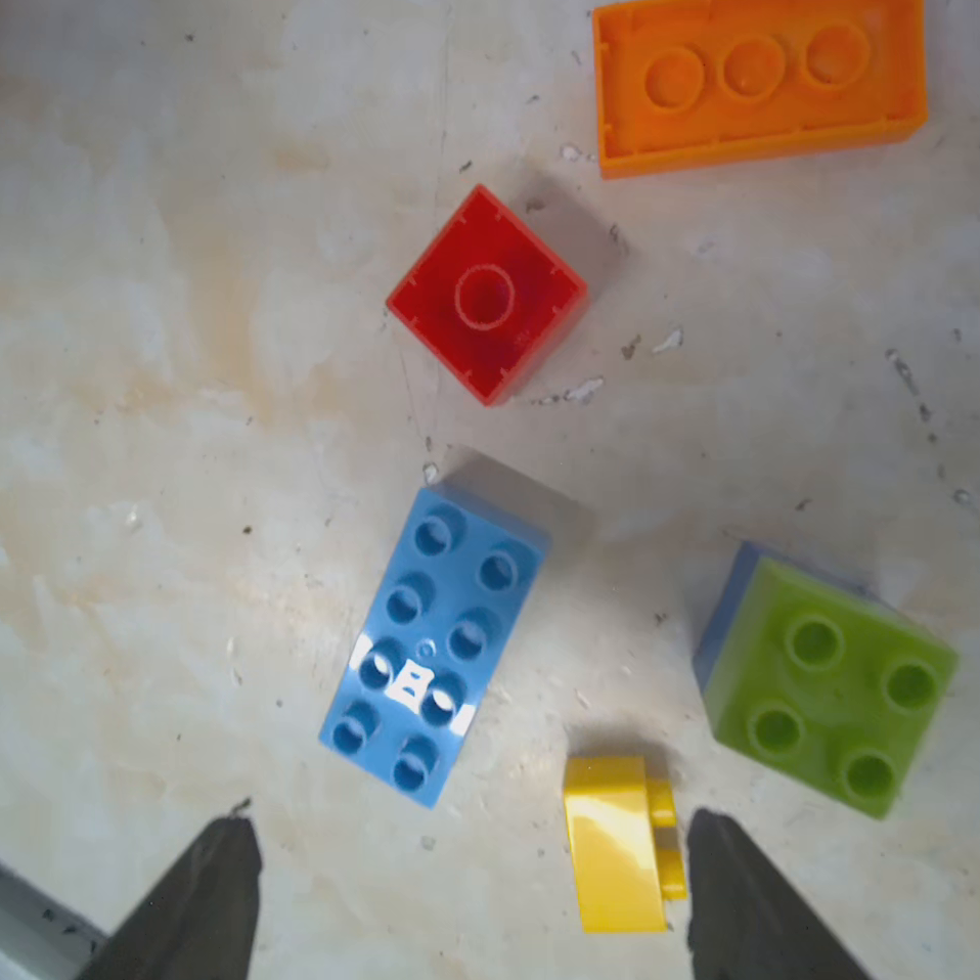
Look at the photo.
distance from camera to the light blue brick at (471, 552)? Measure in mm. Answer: 154
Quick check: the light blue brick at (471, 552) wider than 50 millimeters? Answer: no
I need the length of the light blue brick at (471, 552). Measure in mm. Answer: 66
